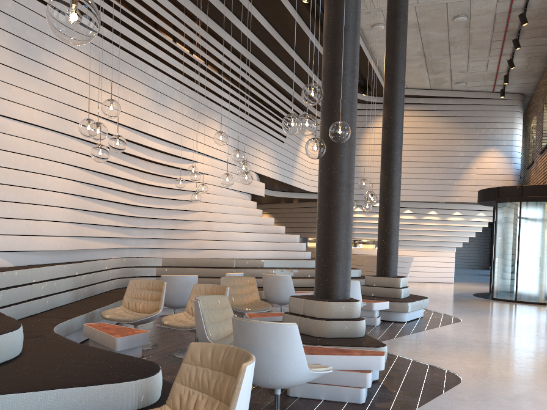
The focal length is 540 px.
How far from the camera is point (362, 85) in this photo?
16.9 meters

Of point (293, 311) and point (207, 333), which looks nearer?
point (207, 333)

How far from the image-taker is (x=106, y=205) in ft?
26.3

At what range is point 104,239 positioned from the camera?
27.2 feet

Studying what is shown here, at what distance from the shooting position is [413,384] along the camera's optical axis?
16.0 feet

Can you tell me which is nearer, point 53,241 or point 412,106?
point 53,241

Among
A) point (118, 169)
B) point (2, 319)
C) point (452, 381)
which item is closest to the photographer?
point (2, 319)

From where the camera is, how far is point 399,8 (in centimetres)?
988

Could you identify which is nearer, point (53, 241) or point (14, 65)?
point (14, 65)

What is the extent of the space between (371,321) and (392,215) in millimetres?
2161

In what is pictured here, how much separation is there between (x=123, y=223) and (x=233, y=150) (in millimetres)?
3501

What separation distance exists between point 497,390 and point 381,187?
5.43m

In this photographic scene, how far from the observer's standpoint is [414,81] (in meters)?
16.5

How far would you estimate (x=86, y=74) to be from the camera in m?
7.13

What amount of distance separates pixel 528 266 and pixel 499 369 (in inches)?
311

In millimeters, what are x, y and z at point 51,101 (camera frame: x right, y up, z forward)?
(-2622, 1211, 6513)

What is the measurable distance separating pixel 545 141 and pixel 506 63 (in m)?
2.30

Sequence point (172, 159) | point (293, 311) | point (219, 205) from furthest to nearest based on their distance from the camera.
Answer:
point (219, 205) → point (172, 159) → point (293, 311)

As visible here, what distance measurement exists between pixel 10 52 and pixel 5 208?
1661 mm

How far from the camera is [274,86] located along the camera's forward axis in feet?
46.5

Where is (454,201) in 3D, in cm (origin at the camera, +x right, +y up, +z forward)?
(576, 8, 1730)

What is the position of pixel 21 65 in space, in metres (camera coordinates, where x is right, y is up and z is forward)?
(-2.77, 1.52, 6.09)

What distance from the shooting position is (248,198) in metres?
12.3
